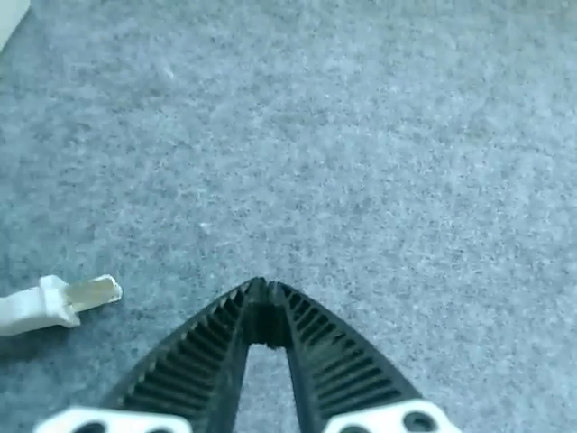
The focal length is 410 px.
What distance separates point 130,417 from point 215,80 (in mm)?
141

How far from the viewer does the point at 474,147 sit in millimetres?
193

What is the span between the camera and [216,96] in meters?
0.175

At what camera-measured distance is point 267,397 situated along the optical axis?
0.141m

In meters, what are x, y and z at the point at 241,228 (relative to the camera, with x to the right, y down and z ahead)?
(-0.022, 0.005, 0.158)

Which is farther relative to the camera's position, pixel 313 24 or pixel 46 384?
pixel 313 24

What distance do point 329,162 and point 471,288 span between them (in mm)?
79

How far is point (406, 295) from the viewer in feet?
0.534

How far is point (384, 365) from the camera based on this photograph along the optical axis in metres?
0.090

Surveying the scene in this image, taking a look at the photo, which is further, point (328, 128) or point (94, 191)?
point (328, 128)

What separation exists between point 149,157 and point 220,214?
3.6 cm

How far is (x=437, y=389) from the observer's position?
0.502 ft

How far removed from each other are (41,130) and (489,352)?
7.65 inches

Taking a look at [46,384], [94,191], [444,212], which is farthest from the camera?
[444,212]

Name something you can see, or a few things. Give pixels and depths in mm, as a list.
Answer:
- white plug [45,304]: 119 mm
- grey carpet [379,135]: 185 mm

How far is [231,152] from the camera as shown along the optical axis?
6.60 inches

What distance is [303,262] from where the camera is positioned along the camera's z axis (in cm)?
15.9

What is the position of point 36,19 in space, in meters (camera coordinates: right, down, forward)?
(-0.109, -0.083, 0.170)
